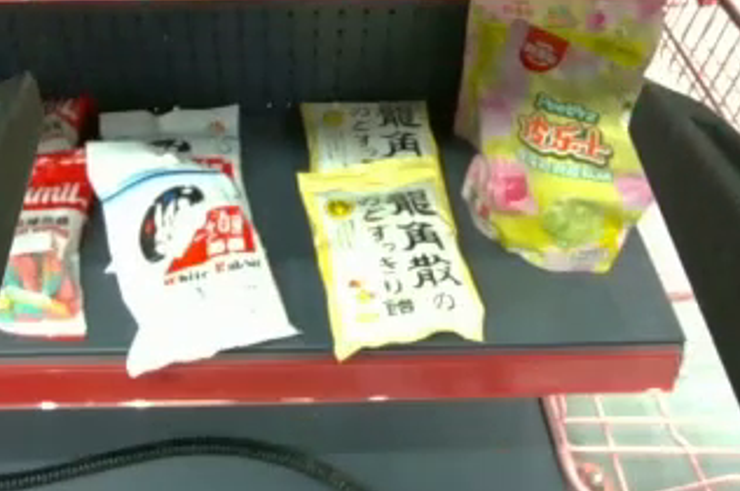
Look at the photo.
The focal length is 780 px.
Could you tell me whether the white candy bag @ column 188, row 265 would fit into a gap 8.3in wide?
yes
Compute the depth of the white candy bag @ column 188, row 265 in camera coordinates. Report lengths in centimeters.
around 62.6cm
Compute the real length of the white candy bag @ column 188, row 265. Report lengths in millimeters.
around 179mm
